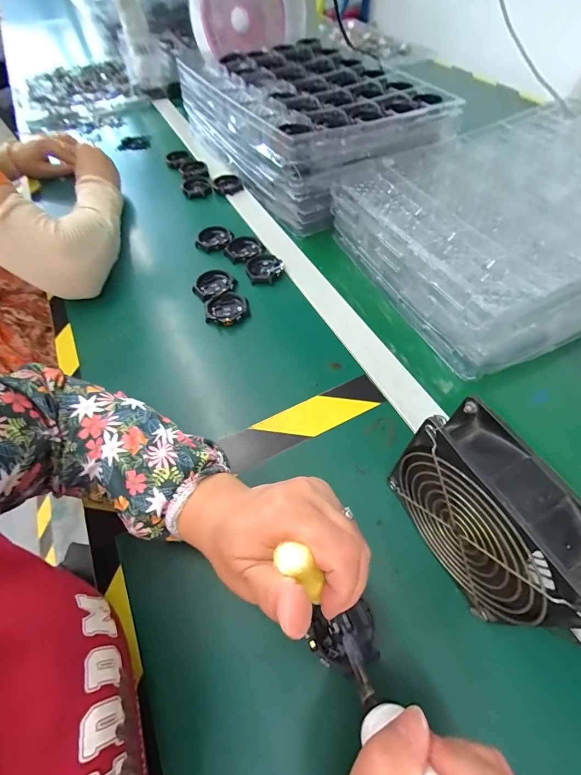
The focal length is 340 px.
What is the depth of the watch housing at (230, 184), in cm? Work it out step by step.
Edges: (213, 185), (242, 185)
Actual span ≈ 5.3 cm
Apparent span = 242 − 213 = 29 px
Depth = focal length × actual span ÷ apparent span = 340 × 5.3 ÷ 29 = 62.1 cm
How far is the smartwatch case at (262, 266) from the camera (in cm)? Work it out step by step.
Edges: (245, 268), (283, 268)
Actual span ≈ 5.3 cm
Apparent span = 283 − 245 = 38 px
Depth = focal length × actual span ÷ apparent span = 340 × 5.3 ÷ 38 = 47.4 cm
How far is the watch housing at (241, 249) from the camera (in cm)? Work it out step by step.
Edges: (228, 258), (257, 239)
Actual span ≈ 5.1 cm
Apparent span = √((257 − 228)² + (258 − 239)²) = 35 px
Depth = focal length × actual span ÷ apparent span = 340 × 5.1 ÷ 35 = 49.5 cm
